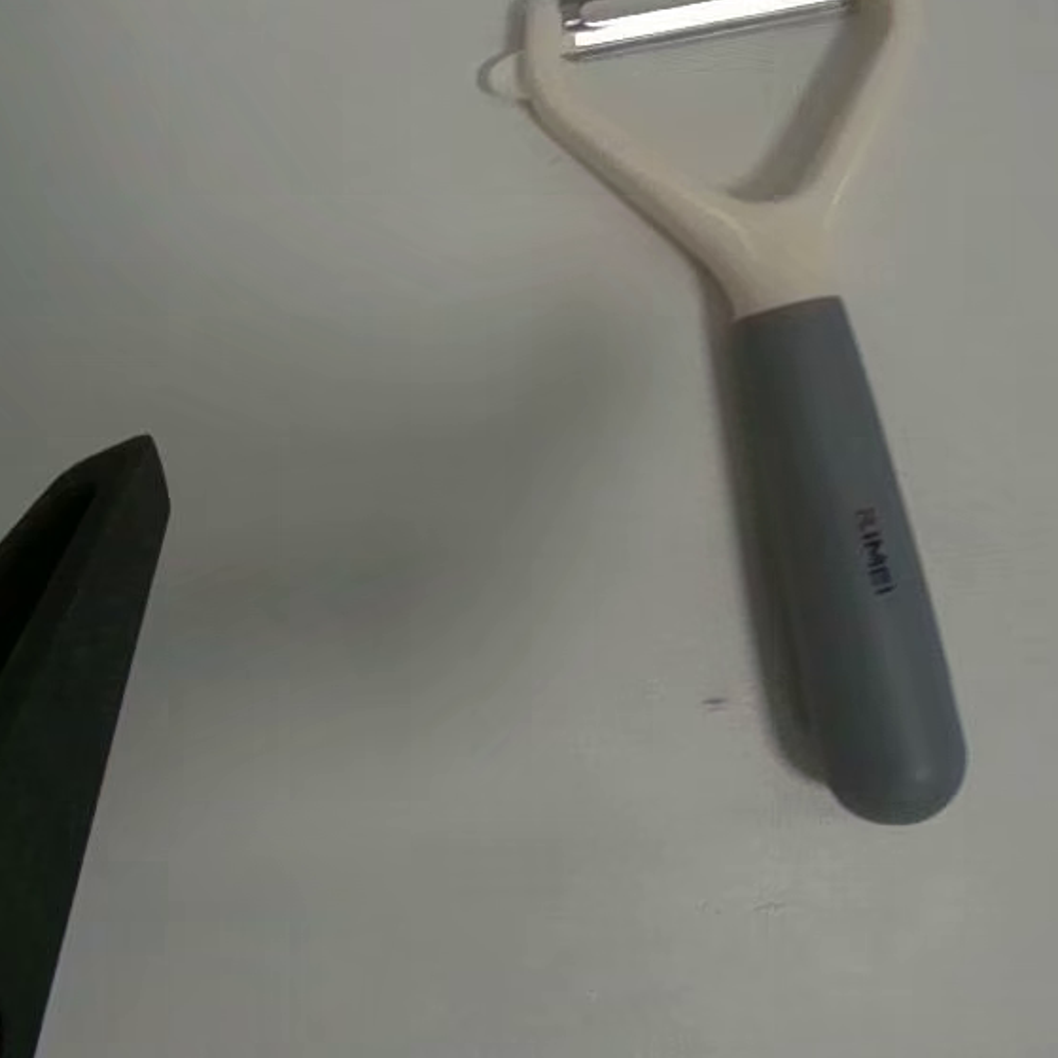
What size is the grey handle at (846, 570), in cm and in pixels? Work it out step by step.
Real span ~ 8.3 cm
Endpoints: (783, 307), (907, 822)
Span in the image = sqrt((907 - 783)**2 + (822 - 307)**2) = 530 px
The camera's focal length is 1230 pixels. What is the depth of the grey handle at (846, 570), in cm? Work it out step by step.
Depth = focal length * real span / span in the image = 1230 * 8.3 / 530 = 19.3 cm
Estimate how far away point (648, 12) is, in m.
0.202
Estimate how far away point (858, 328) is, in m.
0.210
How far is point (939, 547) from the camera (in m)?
0.211
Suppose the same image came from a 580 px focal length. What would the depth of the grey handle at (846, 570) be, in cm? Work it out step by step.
Depth = focal length * real span / span in the image = 580 * 8.3 / 530 = 9.1 cm
